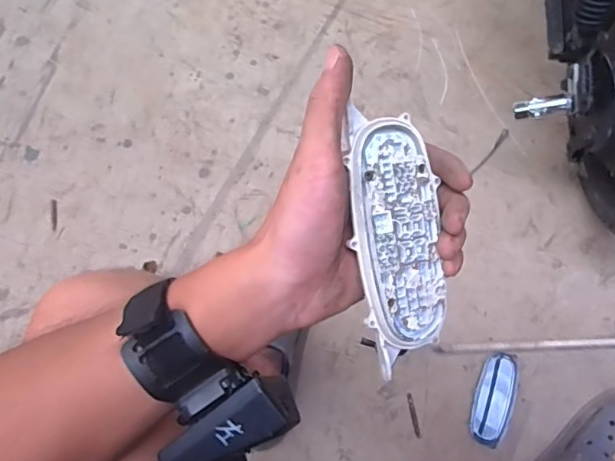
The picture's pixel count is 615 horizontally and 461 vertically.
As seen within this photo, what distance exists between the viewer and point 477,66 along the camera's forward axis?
86.7 centimetres

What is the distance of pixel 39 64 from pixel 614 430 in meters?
1.054

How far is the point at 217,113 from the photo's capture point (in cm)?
89.2

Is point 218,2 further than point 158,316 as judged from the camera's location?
Yes

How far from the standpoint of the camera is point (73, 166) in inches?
34.67

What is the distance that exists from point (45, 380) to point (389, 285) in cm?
17.4

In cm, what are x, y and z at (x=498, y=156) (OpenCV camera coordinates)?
(31.4, -12.2, 81.3)

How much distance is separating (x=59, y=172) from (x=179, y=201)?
194 mm

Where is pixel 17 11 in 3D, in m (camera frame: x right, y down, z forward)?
(-0.486, -0.375, 0.967)

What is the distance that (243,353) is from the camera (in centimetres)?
28.1

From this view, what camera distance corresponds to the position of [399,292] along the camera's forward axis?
0.914 feet

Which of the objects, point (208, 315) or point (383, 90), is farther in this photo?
point (383, 90)

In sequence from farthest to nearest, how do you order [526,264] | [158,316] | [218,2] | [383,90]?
[218,2] → [383,90] → [526,264] → [158,316]

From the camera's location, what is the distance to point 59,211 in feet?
2.834

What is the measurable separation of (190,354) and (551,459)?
1.999 feet

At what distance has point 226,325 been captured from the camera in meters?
0.268

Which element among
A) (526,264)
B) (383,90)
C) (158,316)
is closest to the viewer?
(158,316)

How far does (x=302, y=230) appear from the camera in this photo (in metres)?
0.253

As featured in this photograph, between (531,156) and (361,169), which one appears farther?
(531,156)

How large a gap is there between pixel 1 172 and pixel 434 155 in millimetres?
813

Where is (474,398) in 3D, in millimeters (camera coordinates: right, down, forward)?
(241, 242, 714)

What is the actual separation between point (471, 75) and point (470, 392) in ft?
1.725

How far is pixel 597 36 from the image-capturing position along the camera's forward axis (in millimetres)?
574
